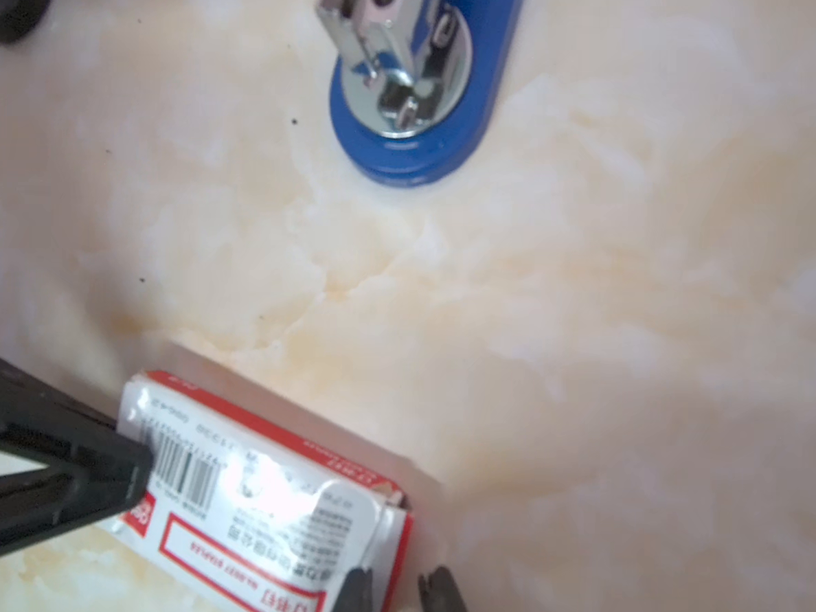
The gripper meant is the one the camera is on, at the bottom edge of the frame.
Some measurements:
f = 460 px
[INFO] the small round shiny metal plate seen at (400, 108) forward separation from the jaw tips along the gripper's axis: 2 inches
